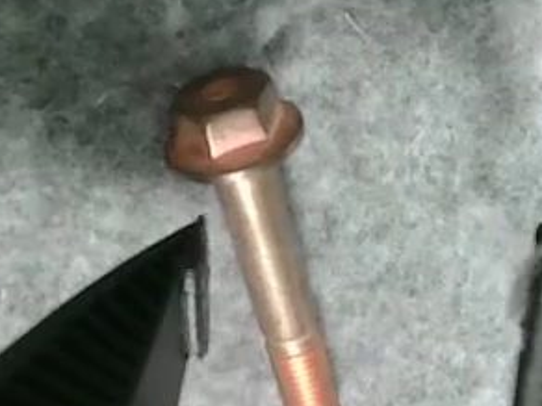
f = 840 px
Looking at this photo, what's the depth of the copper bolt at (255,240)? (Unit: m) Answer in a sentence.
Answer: The depth is 0.130 meters.
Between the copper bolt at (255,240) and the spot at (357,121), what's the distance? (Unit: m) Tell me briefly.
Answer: Close to 0.027 meters.
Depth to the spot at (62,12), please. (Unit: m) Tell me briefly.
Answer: 0.113 meters or so.
